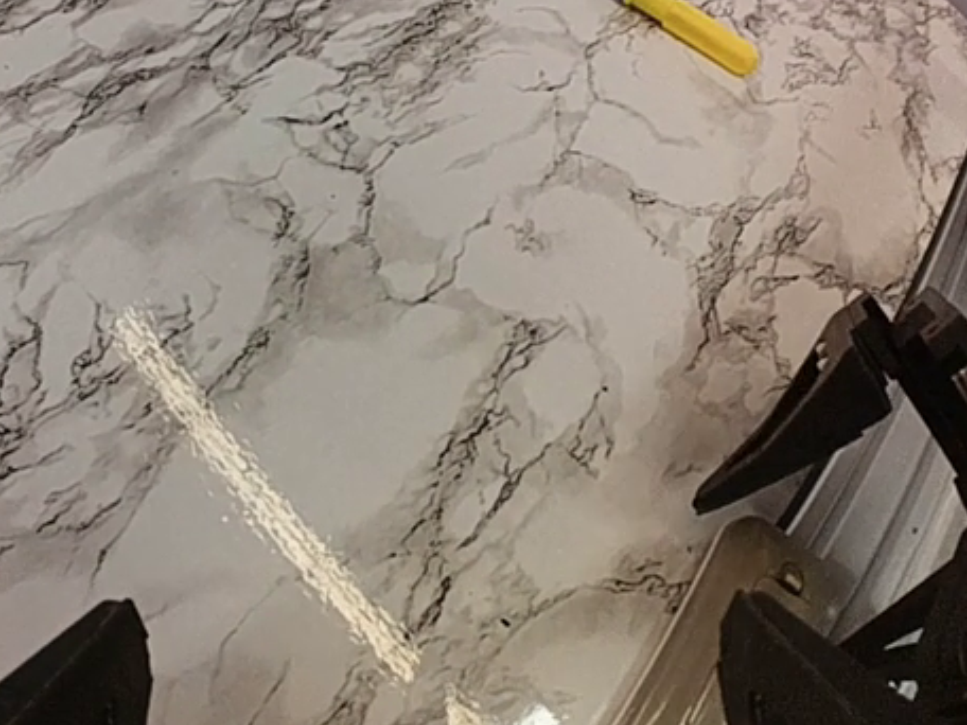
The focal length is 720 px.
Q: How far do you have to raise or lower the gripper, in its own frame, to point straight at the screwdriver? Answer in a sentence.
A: In the wrist view, the vertical jog that puts the tool tip in line with the screwdriver is 6.8 centimetres up.
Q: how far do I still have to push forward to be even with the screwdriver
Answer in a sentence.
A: The remaining forward travel before the fingers are even with the screwdriver is 31.8 centimetres.
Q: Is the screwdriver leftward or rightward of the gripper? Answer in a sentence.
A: For alignment with the screwdriver, the direction of travel is right.
